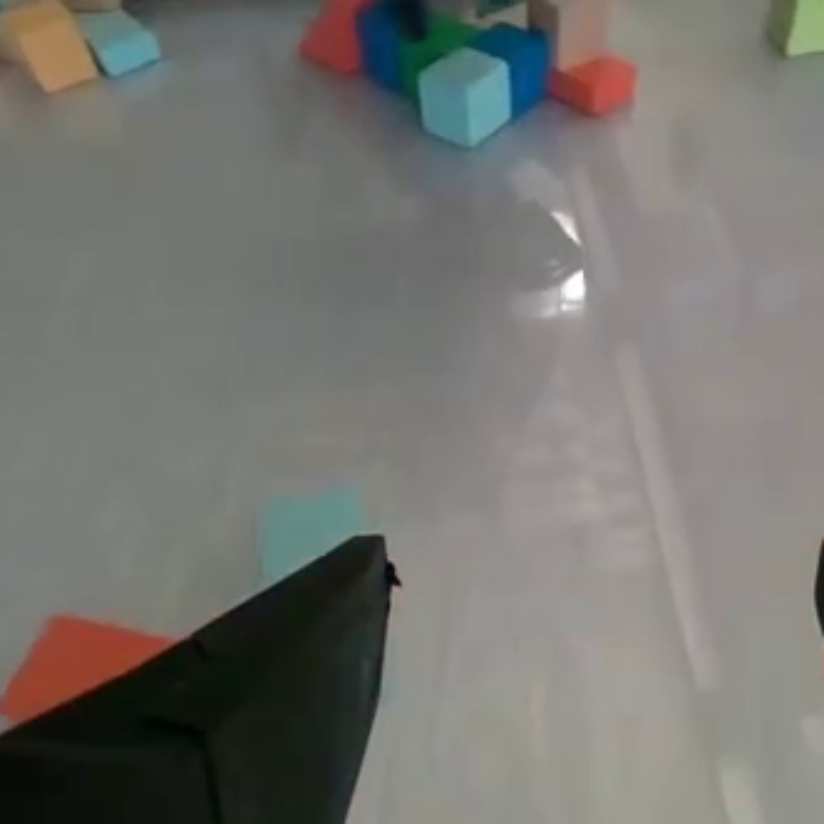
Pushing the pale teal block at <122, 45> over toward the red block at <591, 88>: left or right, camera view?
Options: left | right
right
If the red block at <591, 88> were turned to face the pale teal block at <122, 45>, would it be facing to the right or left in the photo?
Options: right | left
left
